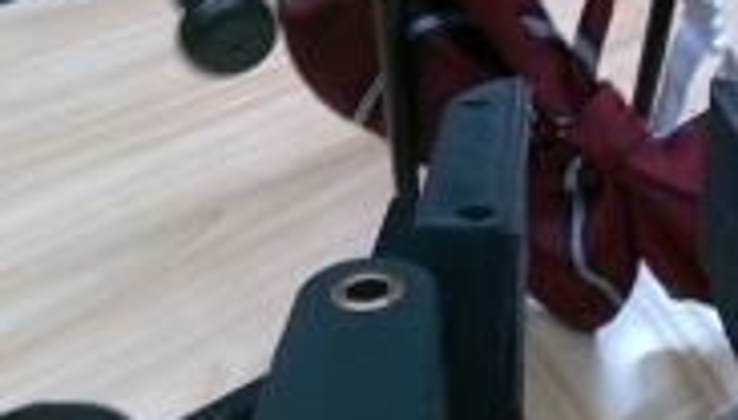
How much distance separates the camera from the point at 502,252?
0.249 ft

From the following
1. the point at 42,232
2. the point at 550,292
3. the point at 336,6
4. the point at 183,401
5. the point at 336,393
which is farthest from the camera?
the point at 42,232

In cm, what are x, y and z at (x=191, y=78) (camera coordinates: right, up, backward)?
(-7.4, 5.7, -39.2)

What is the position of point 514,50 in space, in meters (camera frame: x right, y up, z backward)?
(0.032, 0.035, -0.187)

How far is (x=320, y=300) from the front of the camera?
2.77 inches

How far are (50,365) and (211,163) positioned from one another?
9.2 cm

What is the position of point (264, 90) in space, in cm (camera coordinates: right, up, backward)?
(-4.3, 5.1, -38.3)

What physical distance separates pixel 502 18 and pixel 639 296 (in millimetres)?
140

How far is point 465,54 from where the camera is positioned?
0.208 m

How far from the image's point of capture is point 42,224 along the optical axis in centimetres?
35.2

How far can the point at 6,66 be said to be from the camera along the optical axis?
409 millimetres

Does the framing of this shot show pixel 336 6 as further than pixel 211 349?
No

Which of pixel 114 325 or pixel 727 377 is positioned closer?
pixel 727 377

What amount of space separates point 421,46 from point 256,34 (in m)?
0.099

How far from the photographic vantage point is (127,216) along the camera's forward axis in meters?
0.350

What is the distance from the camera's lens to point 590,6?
0.595 feet

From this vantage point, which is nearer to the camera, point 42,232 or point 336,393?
point 336,393

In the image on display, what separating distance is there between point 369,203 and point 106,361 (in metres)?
0.101

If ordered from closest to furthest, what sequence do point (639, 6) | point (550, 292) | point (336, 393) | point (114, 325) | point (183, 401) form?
point (336, 393) → point (550, 292) → point (183, 401) → point (114, 325) → point (639, 6)

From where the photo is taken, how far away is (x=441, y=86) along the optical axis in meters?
0.218

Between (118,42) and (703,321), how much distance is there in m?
0.281

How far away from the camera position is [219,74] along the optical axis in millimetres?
122

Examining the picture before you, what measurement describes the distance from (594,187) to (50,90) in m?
0.264
